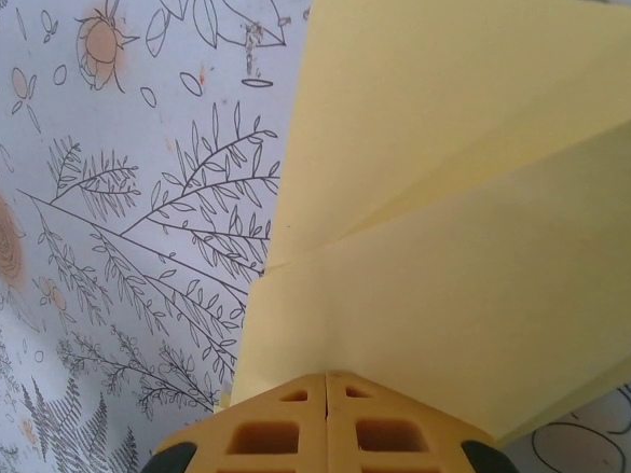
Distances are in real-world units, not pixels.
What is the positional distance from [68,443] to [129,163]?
0.535ft

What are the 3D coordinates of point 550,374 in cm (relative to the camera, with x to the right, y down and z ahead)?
(3.6, 2.1, 6.3)

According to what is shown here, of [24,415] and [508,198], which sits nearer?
[508,198]

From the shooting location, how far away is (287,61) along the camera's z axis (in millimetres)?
78

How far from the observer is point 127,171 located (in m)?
0.116

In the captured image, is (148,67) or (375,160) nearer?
(375,160)

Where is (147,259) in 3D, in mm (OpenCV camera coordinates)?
(-48, 6, 121)

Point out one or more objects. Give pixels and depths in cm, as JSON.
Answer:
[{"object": "paper", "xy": [466, 196], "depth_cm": 6.4}]

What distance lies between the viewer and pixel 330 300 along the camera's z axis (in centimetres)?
8.4

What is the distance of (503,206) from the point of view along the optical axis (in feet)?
0.200

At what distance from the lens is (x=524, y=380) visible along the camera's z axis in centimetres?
6.6

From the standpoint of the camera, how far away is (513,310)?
64 millimetres

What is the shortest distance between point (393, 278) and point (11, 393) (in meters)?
0.253

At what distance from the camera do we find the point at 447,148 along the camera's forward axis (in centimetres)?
6.4

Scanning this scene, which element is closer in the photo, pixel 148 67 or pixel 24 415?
pixel 148 67

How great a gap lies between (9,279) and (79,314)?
5.8 cm

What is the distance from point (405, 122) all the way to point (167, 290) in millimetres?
83

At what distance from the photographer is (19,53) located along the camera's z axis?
0.131 m
